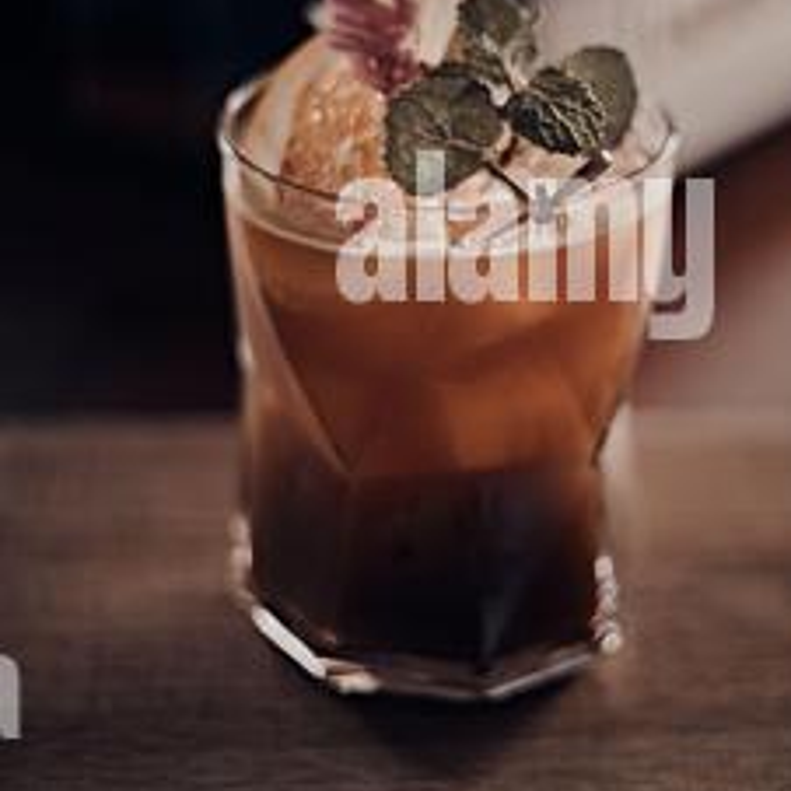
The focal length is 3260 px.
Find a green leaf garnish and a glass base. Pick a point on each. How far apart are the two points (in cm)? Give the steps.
Green leaf garnish: pixel (439, 131), depth ≈ 58.2 cm
Glass base: pixel (432, 670), depth ≈ 62.1 cm
Gap in the image plane ≈ 10.1 cm
Depth gap = 62.1 - 58.2 = 3.9 cm
Straight-line distance = sqrt(gap in the image plane^2 + depth gap^2) = sqrt(10.1^2 + 3.9^2) = 10.8 cm
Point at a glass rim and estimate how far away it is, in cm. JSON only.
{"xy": [418, 201], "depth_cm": 59.2}
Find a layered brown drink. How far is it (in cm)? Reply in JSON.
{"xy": [439, 330], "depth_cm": 60.2}
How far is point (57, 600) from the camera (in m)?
0.64
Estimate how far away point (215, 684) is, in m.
0.61
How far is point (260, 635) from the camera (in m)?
0.63
